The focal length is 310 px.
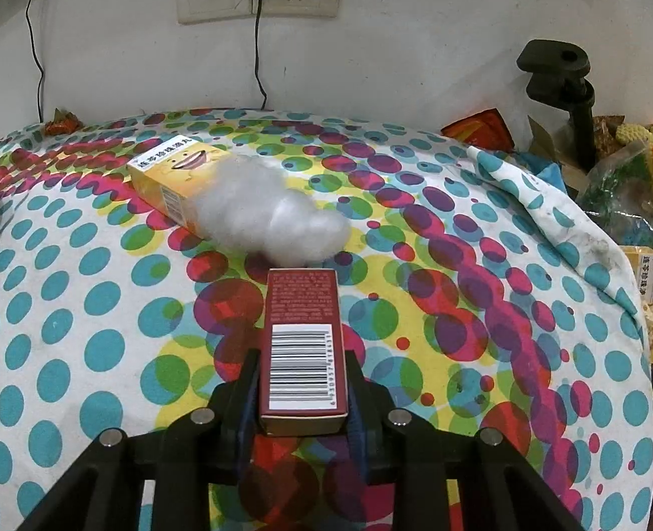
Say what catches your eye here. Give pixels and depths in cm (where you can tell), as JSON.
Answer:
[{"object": "yellow box", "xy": [174, 176], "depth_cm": 16.6}, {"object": "black clamp stand", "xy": [564, 90]}, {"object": "crumpled dotted cloth", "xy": [550, 210], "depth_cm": 19.5}, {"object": "dark red box", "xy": [303, 345], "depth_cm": 10.4}]

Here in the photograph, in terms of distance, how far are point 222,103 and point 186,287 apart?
10.42 inches

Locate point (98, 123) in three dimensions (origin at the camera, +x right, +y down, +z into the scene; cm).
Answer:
(-30.8, -20.1, 30.5)

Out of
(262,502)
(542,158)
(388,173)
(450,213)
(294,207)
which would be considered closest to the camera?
(262,502)

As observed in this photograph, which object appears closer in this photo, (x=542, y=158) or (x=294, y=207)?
(x=294, y=207)

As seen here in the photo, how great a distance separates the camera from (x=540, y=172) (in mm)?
256

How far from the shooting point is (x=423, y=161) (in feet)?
0.872

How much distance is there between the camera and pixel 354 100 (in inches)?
12.01

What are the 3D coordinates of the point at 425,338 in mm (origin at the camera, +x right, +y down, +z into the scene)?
(49, 35, 143)

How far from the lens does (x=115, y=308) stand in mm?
135

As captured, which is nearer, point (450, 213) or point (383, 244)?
point (383, 244)

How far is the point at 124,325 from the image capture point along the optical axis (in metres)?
0.129

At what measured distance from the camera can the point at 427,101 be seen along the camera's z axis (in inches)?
11.69

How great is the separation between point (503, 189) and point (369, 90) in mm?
172

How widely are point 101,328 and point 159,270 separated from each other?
0.155 ft

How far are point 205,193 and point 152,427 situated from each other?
118 mm

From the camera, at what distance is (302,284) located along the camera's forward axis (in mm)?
121

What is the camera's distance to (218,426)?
6.8 cm
